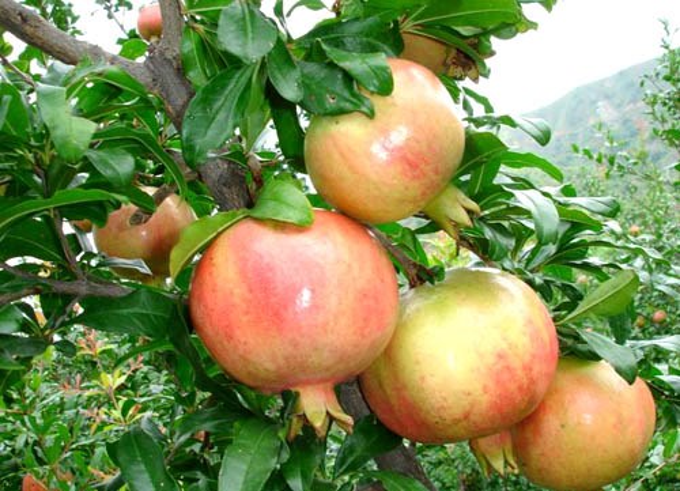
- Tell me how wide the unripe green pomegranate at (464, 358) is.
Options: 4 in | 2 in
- 4 in
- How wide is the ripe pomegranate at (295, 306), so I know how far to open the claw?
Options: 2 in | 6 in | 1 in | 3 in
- 3 in
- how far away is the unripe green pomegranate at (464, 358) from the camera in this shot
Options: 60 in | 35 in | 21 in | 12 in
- 21 in
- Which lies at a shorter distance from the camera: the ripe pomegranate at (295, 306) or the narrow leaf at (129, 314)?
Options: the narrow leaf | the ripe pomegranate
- the ripe pomegranate
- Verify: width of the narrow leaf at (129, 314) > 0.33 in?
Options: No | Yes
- Yes
